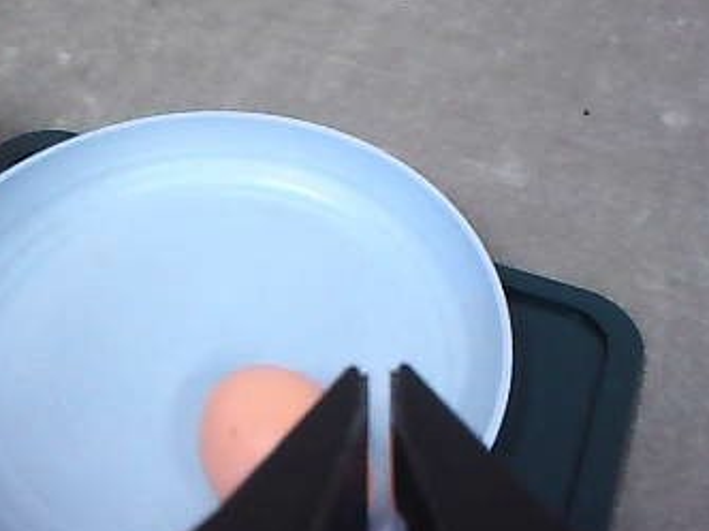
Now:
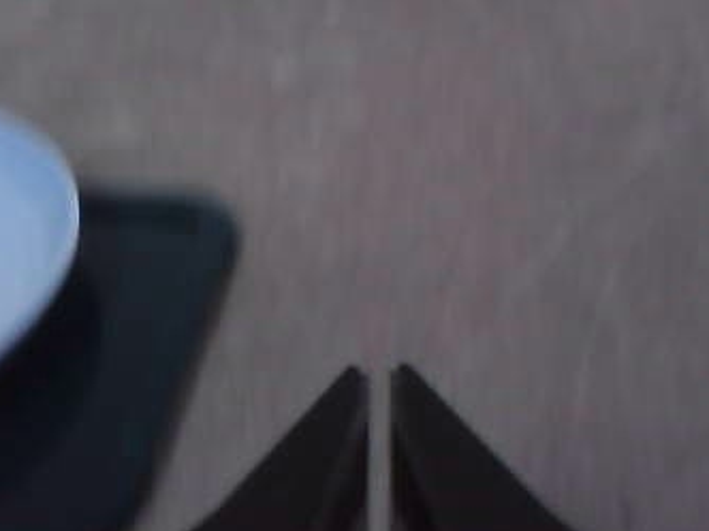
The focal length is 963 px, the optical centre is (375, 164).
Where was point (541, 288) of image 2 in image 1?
out of view
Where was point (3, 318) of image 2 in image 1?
hidden
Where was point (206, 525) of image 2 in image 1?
on the gripper
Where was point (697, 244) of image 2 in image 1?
out of view
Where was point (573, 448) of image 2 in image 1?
out of view
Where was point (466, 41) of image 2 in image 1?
out of view
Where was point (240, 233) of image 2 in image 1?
[642, 344]
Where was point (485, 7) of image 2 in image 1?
out of view
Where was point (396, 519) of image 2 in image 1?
on the gripper
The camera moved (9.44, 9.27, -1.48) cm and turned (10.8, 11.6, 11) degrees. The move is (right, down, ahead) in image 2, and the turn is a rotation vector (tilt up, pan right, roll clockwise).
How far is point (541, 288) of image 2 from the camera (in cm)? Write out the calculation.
Match in image 1: out of view, so can't triangulate
Estimated depth ≈ 33.9 cm
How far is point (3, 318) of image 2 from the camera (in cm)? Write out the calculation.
Match in image 1: hidden, so can't triangulate
Estimated depth ≈ 30.7 cm
